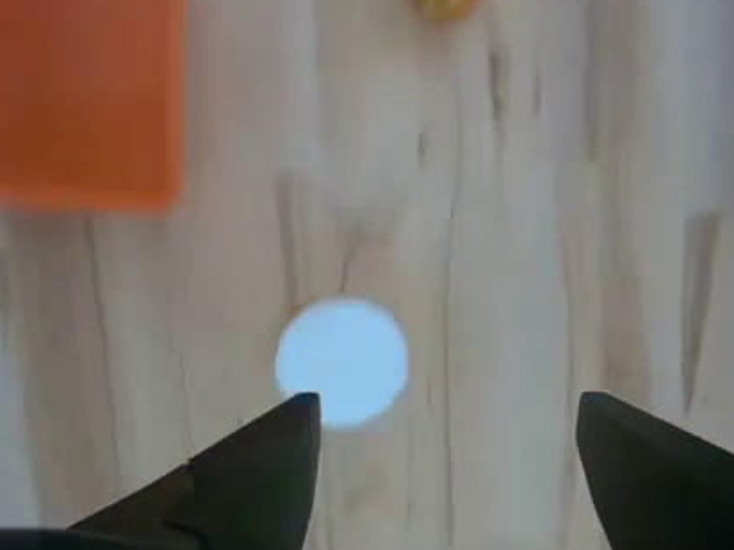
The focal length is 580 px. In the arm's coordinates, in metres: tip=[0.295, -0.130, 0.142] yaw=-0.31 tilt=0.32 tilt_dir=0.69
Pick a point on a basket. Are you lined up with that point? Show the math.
Basket: pixel (4, 89)
Spot straight below the gripper: (381, 344)
Gap right in the picture ≈ -0.141 m
Gap up in the picture ≈ 0.096 m
Picture right, in the arm's axes = (cos(yaw), sin(yaw)) = (cos(-0.31), sin(-0.31)) = (0.952, -0.305)
Picture up, in the arm's axes = (-sin(yaw), cos(yaw)) = (0.305, 0.952)
Move = gap right · picture right + gap up · picture up = -0.141 · (0.952, -0.305) + 0.096 · (0.305, 0.952) = (-0.105, 0.134) m
New position = tip + move = (0.295, -0.130) + (-0.105, 0.134) = (0.190, 0.004) m
Distance to move = √((-0.105)² + 0.134²) = 0.170 m
Lined up (within 0.02 m)? 0.170 ≥ 0.02, so no
